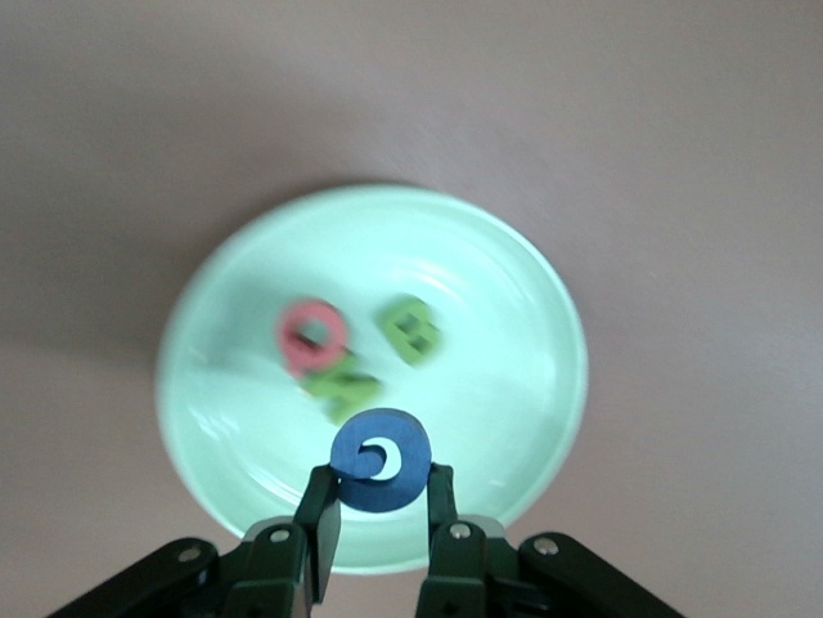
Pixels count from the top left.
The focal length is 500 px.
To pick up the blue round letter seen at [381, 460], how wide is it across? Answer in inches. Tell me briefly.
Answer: Roughly 1.2 in.
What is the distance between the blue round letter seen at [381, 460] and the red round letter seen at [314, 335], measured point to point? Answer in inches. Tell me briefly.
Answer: Roughly 3.9 in.
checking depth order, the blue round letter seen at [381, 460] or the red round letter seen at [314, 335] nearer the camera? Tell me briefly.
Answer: The blue round letter.
